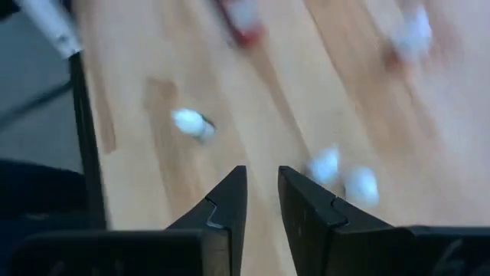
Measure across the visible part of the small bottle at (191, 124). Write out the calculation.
True size ≈ 1.8 cm
Endpoints: (187, 134), (198, 113)
Apparent size = √((198 - 187)² + (134 - 113)²) = 24 px
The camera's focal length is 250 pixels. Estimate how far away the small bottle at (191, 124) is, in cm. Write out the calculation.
Depth = focal length × true size / apparent size = 250 × 1.8 / 24 = 18.8 cm
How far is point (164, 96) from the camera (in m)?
0.234
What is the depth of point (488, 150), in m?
0.162
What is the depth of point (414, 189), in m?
0.168
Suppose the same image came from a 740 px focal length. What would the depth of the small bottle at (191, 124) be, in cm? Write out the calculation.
Depth = focal length × true size / apparent size = 740 × 1.8 / 24 = 55.5 cm
